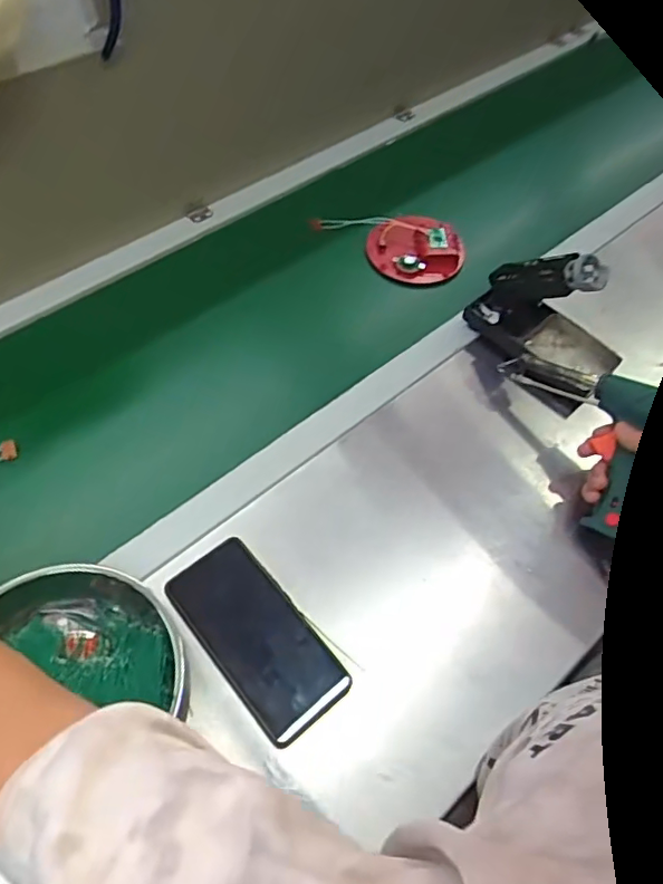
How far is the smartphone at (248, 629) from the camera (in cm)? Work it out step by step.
Opposite edges: (197, 559), (317, 720)
Physical size across the view ~ 16.5 cm
Size in pixels = sqrt((317 - 197)**2 + (720 - 559)**2) = 201 px
Focal length ~ 630 px
Distance = focal length * physical size / size in pixels = 630 * 16.5 / 201 = 51.7 cm
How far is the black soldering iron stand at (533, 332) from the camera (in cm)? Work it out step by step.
Opposite edges: (463, 312), (620, 362)
Physical size across the view ~ 17.6 cm
Size in pixels = sqrt((620 - 463)**2 + (362 - 312)**2) = 165 px
Distance = focal length * physical size / size in pixels = 630 * 17.6 / 165 = 67.2 cm
